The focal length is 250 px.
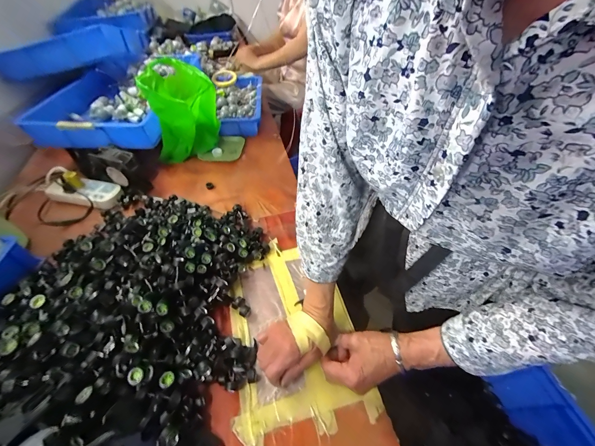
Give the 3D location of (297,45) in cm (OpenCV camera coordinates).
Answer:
(0.1, -83.8, 119.8)

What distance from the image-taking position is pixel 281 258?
0.577m

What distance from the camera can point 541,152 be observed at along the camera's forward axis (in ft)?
0.510

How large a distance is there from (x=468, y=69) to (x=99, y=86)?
4.009 ft

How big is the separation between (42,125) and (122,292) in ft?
2.507

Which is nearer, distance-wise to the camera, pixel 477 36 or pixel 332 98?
pixel 477 36

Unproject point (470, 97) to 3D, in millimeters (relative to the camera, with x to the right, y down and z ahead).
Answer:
(110, -80, 161)

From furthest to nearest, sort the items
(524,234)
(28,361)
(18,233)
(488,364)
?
(18,233) > (28,361) > (488,364) > (524,234)

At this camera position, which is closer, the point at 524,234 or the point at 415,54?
the point at 415,54

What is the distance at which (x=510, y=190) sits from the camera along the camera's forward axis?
0.183 meters

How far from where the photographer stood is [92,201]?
693 mm

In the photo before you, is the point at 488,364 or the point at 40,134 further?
the point at 40,134

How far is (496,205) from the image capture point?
0.649 ft

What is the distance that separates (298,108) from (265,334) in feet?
4.279

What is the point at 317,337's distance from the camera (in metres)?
0.399

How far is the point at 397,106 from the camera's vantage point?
0.205 meters

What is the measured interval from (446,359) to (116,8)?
1.804 meters

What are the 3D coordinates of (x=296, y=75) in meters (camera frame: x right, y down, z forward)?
(-0.003, -0.801, 1.378)

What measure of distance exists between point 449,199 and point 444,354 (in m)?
0.222

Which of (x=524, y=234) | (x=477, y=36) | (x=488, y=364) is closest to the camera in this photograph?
(x=477, y=36)

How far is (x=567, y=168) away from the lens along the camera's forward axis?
0.151m

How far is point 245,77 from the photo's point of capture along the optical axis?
1122 millimetres

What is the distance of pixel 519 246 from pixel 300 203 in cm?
24.5
